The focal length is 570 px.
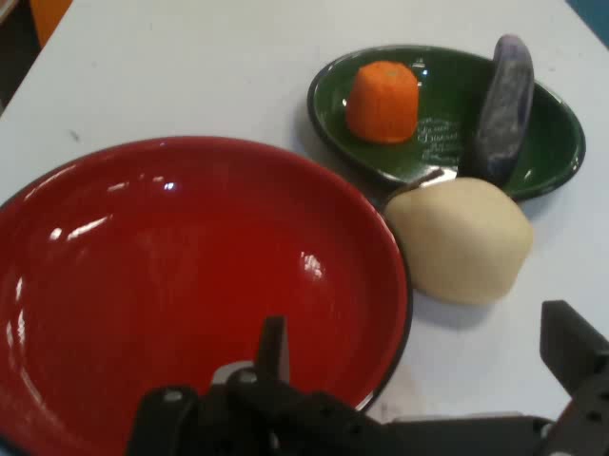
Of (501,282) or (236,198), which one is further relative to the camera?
(236,198)

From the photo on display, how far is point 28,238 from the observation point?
340mm

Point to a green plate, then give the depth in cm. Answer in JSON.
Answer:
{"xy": [334, 95], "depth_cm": 50.7}

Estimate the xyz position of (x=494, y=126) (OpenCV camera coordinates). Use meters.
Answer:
(0.144, -0.077, 0.441)

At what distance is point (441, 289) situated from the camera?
338 mm

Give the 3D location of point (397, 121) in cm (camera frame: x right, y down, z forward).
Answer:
(7.4, -8.6, 46.7)

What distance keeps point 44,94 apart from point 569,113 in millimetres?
441

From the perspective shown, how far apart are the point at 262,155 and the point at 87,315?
0.155m

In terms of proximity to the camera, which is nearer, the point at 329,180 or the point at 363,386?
the point at 363,386

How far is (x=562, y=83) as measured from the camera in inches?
23.28

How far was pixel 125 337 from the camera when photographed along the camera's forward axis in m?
0.320

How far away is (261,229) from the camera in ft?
1.267

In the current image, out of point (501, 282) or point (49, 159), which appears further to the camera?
point (49, 159)

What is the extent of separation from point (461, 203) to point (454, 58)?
26.9 cm

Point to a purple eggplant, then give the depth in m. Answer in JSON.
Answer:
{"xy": [505, 104], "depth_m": 0.458}

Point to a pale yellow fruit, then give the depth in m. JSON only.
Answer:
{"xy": [461, 240], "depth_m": 0.318}

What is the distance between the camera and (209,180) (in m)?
0.404

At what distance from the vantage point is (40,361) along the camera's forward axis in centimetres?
30.3

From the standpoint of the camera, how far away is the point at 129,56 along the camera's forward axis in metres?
0.546

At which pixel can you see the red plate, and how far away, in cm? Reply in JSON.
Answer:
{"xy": [180, 275], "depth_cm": 35.5}

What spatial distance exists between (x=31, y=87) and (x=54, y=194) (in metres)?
0.187
